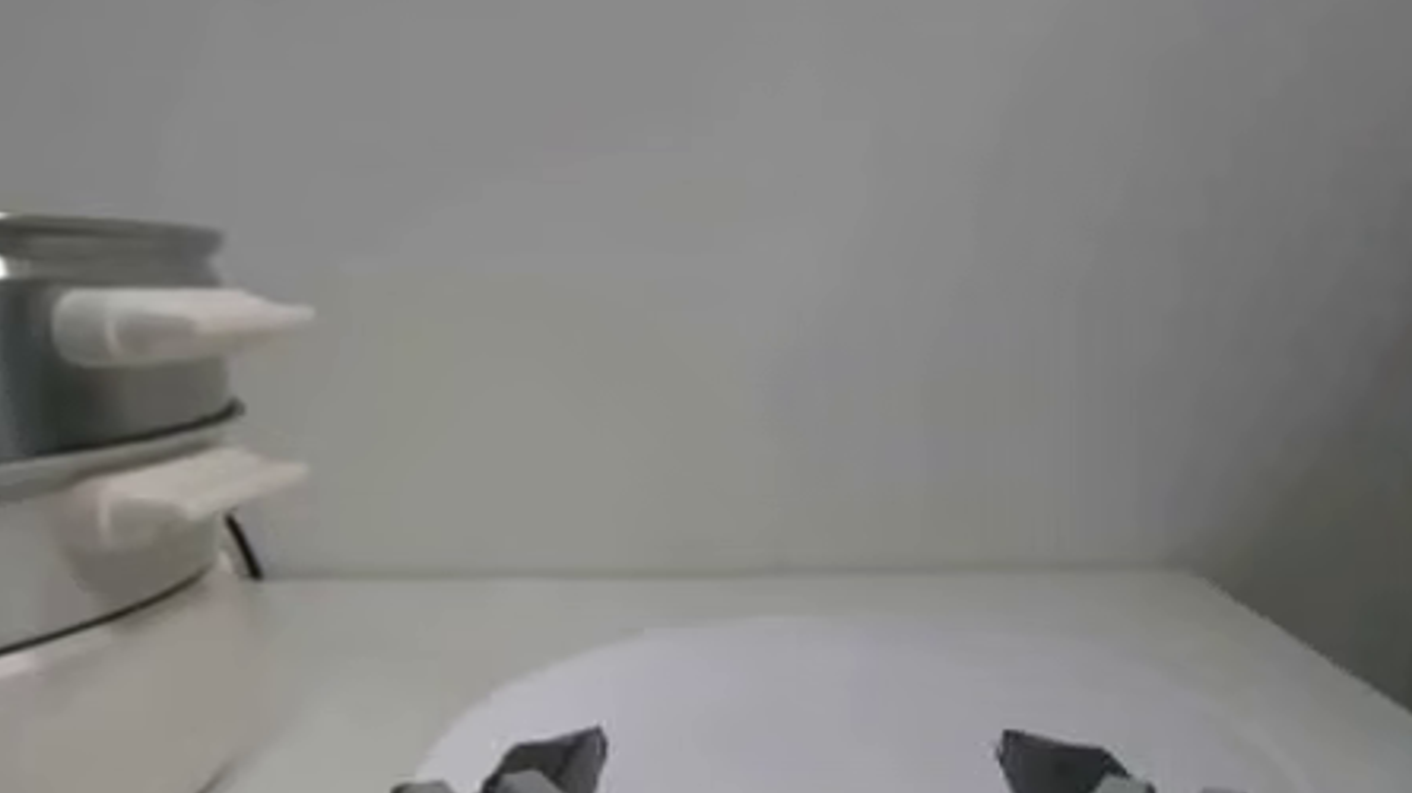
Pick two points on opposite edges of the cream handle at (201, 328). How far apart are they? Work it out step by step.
Real size ≈ 7.8 cm
Edges: (52, 328), (296, 328)
Size in pixels = 296 − 52 = 244 px
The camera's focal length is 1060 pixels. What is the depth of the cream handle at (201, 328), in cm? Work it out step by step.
Distance from the camera = focal length × real size / size in pixels = 1060 × 7.8 / 244 = 33.9 cm
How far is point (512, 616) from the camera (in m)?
0.632
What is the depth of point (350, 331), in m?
0.685
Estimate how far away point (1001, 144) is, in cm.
65.7
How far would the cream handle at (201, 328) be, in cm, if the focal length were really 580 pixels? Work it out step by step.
Distance from the camera = focal length × real size / size in pixels = 580 × 7.8 / 244 = 18.5 cm
